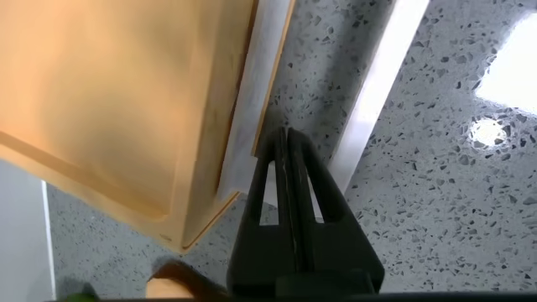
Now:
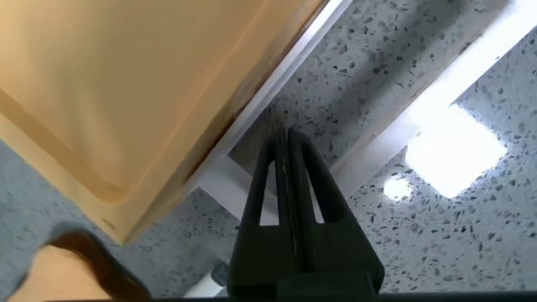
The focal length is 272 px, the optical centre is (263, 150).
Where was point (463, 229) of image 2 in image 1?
[523, 142]
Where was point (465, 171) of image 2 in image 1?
[494, 81]
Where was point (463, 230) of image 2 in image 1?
[523, 143]
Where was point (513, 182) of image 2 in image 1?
out of view
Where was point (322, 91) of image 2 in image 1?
[314, 65]
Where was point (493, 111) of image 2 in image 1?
[498, 5]
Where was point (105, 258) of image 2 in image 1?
[197, 279]
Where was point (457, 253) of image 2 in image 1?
[529, 171]
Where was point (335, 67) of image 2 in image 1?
[316, 39]
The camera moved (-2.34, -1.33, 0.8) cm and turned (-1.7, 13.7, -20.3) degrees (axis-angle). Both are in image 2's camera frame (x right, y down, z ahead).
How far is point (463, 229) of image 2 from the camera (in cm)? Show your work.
Same point in image 1: (523, 142)
Lens distortion: small
With the camera's turn undone = (523, 142) rotated by (1.7, -13.7, 20.3) degrees = (411, 202)
Parallax in x = 411 - 463 = -52 px
Pixels from centre = 411 - 263 = 148 px
Depth = (focal length × move right - pixels from centre × move ahead) / parallax = (272 × (-2.34) - 148 × 0.8) / (-52) = (-636.48 - 118.4) / (-52) = -754.88 / (-52) = 14.5 cm
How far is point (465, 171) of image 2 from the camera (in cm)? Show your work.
Same point in image 1: (494, 81)
Lens distortion: small
With the camera's turn undone = (494, 81) rotated by (1.7, -13.7, 20.3) degrees = (410, 145)
Parallax in x = 410 - 465 = -55 px
Pixels from centre = 410 - 263 = 147 px
Depth = (focal length × move right - pixels from centre × move ahead) / parallax = (272 × (-2.34) - 147 × 0.8) / (-55) = (-636.48 - 117.6) / (-55) = -754.08 / (-55) = 13.7 cm
